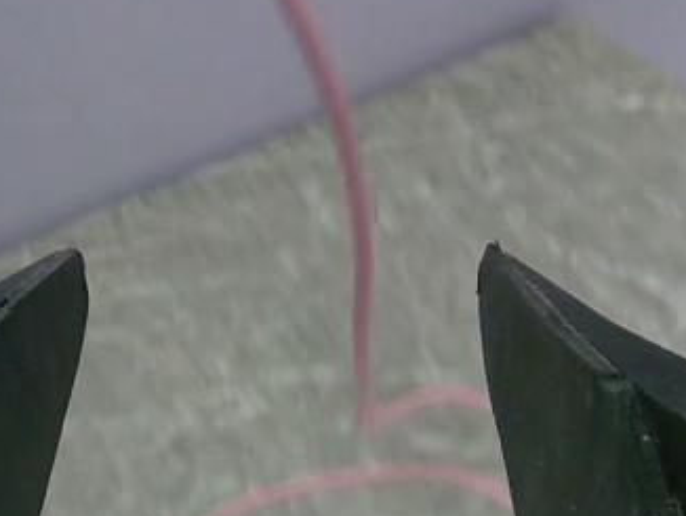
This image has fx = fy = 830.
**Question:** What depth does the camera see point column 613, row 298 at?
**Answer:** 528 millimeters.

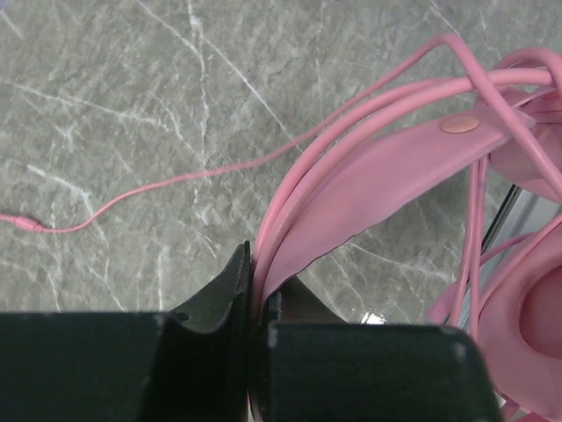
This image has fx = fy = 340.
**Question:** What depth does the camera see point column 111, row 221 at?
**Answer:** 430 millimeters.

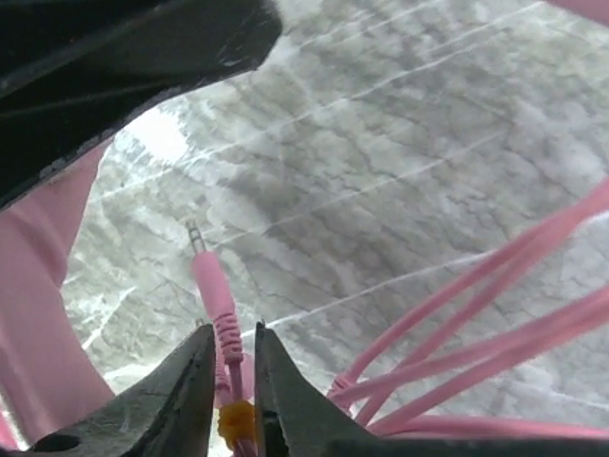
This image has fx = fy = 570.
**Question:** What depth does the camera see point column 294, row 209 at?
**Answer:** 227 millimeters.

